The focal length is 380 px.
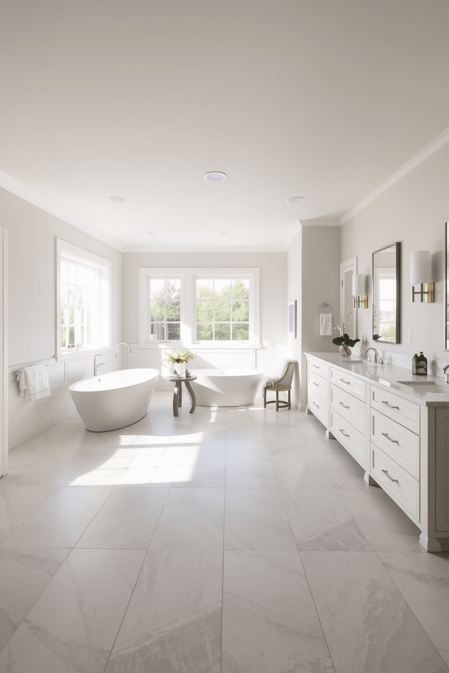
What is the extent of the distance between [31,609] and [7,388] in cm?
208

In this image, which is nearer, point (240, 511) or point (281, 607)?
point (281, 607)

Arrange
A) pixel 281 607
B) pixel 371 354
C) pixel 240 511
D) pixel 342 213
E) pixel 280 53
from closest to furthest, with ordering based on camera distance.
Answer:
pixel 281 607, pixel 280 53, pixel 240 511, pixel 371 354, pixel 342 213

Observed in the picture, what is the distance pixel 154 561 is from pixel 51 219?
4030 mm

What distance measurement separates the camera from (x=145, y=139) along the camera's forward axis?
9.49 ft

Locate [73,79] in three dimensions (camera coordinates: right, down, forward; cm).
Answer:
(-87, -148, 218)

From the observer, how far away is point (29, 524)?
239 centimetres

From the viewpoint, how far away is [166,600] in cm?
172

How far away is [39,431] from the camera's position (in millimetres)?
4320

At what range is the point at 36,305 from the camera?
13.9ft

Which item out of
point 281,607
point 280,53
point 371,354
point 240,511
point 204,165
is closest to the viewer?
point 281,607

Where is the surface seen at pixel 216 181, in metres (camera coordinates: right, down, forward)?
(-0.08, -1.55, 3.79)

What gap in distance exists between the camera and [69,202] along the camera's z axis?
4.45 metres

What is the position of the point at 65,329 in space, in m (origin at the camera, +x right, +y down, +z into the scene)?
(-2.17, -0.10, 5.17)

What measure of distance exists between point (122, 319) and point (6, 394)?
3.96m

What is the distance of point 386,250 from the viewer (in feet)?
12.4

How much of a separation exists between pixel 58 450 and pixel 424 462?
10.7 ft

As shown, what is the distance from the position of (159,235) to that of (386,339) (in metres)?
3.94

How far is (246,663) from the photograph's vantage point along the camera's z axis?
1410mm

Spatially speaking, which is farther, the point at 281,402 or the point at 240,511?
the point at 281,402

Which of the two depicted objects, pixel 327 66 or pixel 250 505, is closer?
pixel 327 66

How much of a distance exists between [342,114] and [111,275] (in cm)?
485

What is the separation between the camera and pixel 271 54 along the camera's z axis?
6.52ft
